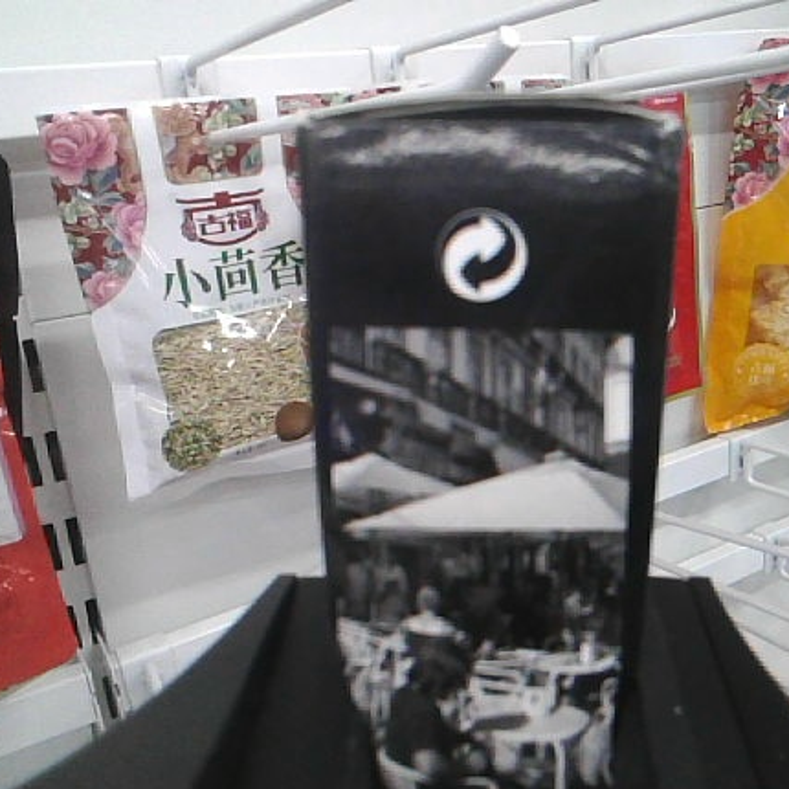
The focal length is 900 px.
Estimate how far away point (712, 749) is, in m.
0.080
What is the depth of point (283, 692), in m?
0.089
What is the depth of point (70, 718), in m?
0.459
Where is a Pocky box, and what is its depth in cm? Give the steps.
Position in the image: (492, 239)
Opposite edges: (320, 488), (652, 488)
Apparent size = 652 - 320 = 332 px
Actual size ~ 3.0 cm
Distance from the camera = focal length * actual size / apparent size = 900 * 3.0 / 332 = 8.1 cm
